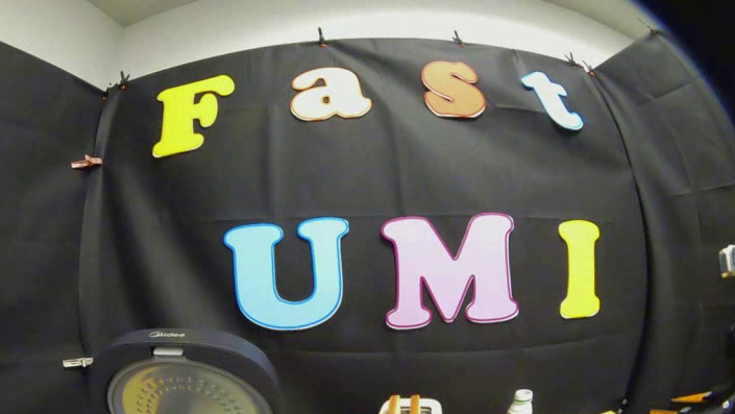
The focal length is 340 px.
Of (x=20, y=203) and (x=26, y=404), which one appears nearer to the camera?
(x=26, y=404)

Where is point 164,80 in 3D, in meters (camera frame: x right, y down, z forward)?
(-0.703, -0.595, 1.023)

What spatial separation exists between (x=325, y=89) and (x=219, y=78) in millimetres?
380

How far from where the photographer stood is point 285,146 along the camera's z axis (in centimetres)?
93.3

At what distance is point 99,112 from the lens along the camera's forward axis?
37.29 inches

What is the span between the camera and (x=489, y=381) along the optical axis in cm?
73.2

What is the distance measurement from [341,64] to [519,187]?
69.0 cm

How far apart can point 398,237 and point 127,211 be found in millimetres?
818

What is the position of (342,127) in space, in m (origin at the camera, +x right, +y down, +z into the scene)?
(-0.061, -0.264, 0.958)

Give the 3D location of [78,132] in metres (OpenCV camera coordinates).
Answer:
(-0.953, -0.370, 0.824)

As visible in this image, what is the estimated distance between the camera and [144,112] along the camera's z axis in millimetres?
975

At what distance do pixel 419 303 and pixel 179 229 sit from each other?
0.71 meters

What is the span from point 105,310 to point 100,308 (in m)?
0.02

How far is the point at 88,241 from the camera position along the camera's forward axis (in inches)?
30.70

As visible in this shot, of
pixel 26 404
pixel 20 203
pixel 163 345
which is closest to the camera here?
pixel 163 345

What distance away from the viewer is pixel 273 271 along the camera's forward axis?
820 millimetres

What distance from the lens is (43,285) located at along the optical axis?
22.49 inches

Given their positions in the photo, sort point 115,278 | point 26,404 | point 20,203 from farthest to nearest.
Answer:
1. point 115,278
2. point 20,203
3. point 26,404

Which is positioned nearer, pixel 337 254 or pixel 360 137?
pixel 337 254

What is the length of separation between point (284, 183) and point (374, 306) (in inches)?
17.48

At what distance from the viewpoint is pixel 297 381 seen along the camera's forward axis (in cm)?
73.8

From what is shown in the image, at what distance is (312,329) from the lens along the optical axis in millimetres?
784

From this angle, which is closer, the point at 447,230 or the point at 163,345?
the point at 163,345
